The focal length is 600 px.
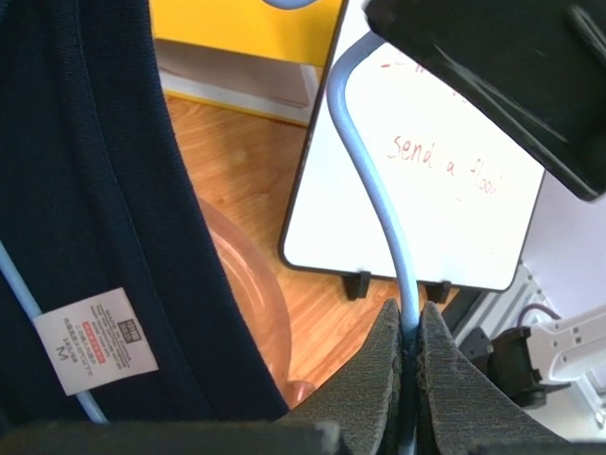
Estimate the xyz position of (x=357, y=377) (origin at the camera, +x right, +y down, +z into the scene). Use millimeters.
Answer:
(9, 24, 95)

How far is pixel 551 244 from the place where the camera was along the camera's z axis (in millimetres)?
924

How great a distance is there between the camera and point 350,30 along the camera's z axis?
23.09 inches

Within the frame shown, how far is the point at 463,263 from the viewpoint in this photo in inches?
30.34

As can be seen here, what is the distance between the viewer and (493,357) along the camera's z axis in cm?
66.8

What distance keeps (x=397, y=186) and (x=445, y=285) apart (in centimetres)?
16.8

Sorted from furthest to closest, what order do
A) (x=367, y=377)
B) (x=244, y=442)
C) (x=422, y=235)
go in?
1. (x=422, y=235)
2. (x=367, y=377)
3. (x=244, y=442)

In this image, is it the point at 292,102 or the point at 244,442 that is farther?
the point at 292,102

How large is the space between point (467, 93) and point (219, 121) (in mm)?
582

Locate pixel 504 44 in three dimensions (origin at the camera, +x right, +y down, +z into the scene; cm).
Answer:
(3.6, -3.3, 10.3)

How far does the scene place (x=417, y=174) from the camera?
0.685m

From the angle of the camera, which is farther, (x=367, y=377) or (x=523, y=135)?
(x=523, y=135)

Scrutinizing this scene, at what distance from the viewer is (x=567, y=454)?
0.101 feet

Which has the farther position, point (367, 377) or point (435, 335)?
point (435, 335)

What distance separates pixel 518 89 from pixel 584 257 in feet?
2.904

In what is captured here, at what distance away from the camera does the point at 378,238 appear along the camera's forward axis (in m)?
0.672

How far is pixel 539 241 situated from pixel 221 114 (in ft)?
1.827

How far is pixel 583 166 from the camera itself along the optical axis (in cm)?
13.4

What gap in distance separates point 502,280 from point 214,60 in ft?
1.583

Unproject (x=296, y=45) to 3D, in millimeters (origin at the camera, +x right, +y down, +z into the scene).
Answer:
(-4, -187, 629)

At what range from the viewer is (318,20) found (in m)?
0.659

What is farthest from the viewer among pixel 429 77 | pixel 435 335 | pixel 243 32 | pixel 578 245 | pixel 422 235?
pixel 578 245

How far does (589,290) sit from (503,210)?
257 mm
